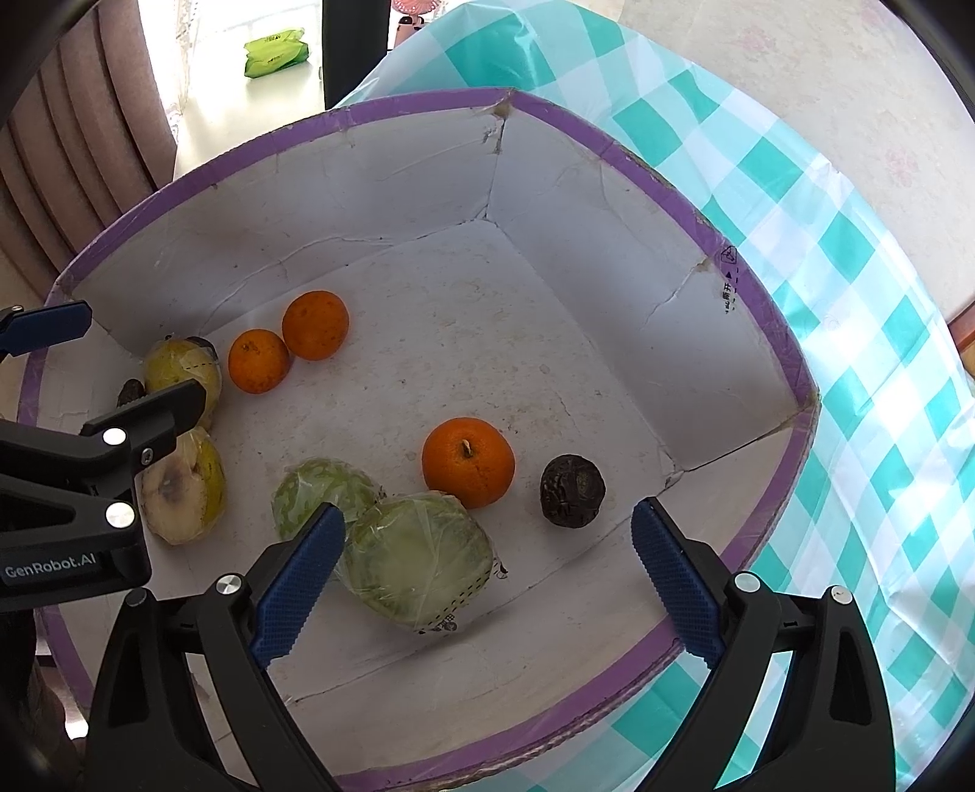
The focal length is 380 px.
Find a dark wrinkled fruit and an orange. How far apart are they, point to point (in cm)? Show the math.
Dark wrinkled fruit: pixel (573, 490), depth ≈ 17.4 cm
Orange: pixel (468, 460), depth ≈ 16.6 cm
Gap across the image ≈ 5.2 cm
Depth gap = 17.4 - 16.6 = 0.8 cm
Straight-line distance = √(gap across the image² + depth gap²) = √(5.2² + 0.8²) = 5.3 cm
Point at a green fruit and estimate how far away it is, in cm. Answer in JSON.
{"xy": [418, 557], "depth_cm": 13.5}
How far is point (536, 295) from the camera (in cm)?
24.8
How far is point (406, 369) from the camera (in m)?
0.217
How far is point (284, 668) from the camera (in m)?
0.142
